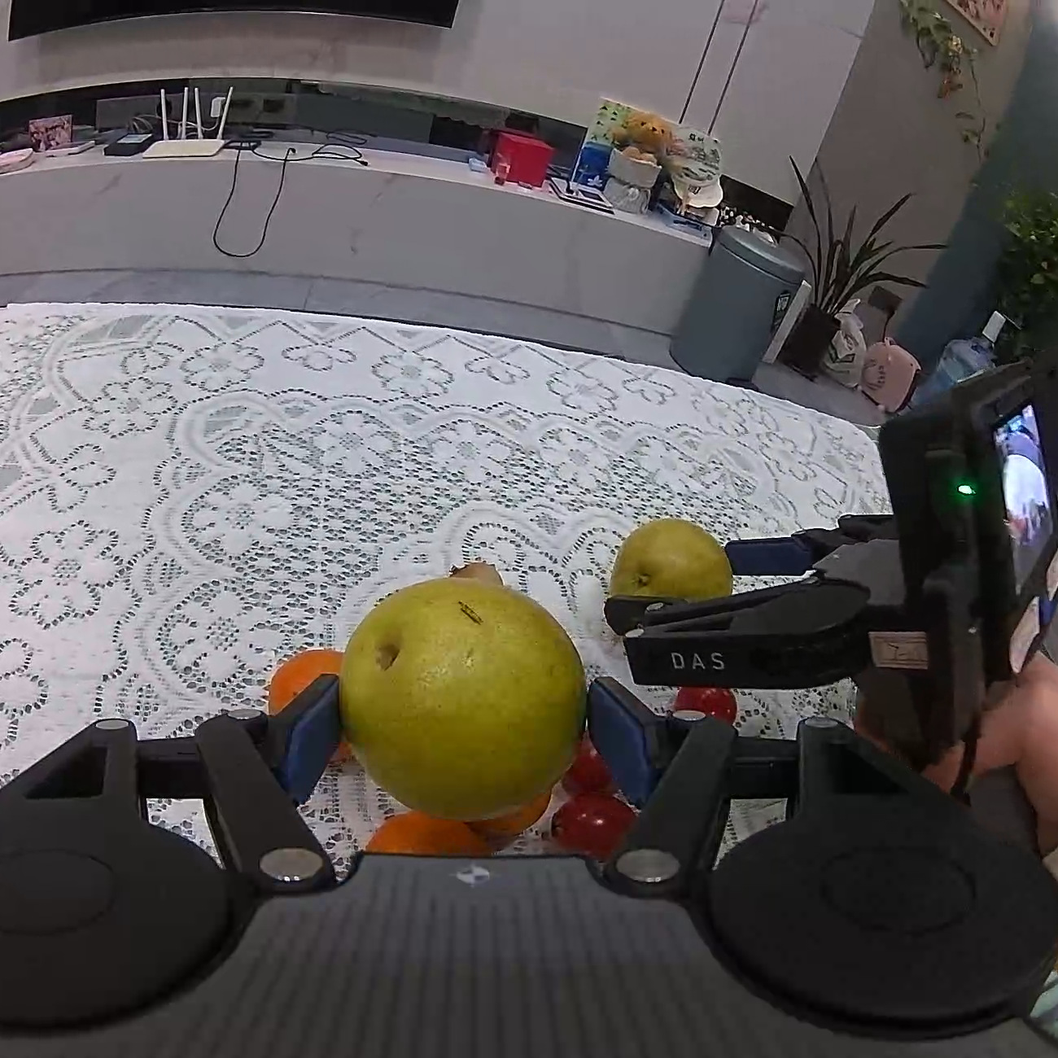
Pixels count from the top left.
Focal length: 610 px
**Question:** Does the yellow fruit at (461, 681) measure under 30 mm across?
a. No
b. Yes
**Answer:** a

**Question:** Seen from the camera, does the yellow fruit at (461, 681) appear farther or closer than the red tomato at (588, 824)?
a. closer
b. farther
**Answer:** a

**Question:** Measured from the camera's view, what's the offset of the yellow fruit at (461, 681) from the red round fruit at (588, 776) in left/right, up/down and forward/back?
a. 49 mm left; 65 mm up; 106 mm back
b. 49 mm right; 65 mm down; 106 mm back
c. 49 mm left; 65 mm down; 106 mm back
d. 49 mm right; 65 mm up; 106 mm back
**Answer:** a

